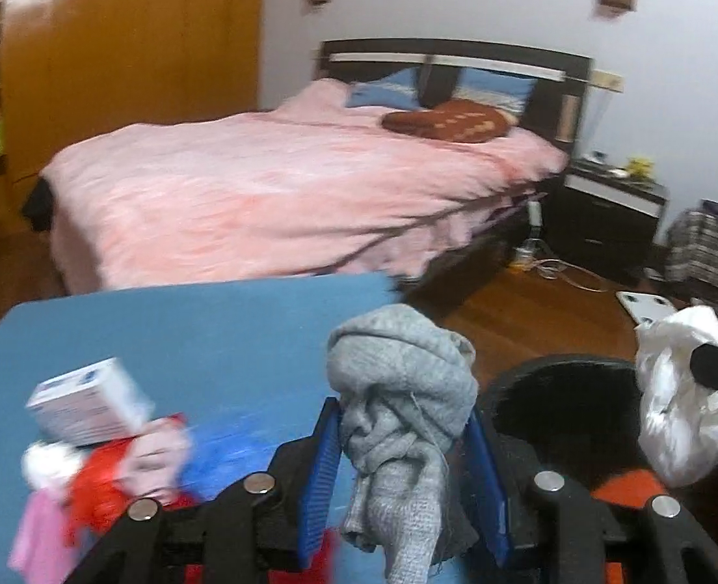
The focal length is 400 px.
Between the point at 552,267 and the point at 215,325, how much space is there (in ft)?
5.375

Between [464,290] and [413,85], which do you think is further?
[413,85]

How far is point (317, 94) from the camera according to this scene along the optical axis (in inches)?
91.13

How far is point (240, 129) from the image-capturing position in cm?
157.8

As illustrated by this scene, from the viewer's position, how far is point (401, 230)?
96.3cm

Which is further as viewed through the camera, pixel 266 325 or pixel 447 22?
pixel 447 22

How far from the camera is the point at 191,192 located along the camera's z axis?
28.09 inches

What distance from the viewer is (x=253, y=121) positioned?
182.7 centimetres

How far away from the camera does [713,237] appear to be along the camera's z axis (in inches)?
49.08

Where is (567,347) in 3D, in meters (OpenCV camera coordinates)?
(0.690, 0.185, 1.189)

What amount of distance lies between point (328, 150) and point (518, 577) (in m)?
1.168

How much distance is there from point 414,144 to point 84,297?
115.8 centimetres

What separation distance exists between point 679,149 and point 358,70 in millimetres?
2063

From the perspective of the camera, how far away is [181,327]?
1.406 feet

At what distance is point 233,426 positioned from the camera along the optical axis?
12.35 inches

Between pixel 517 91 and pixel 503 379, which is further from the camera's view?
pixel 517 91

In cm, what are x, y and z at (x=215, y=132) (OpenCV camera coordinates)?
(-62.4, -67.5, 153.1)
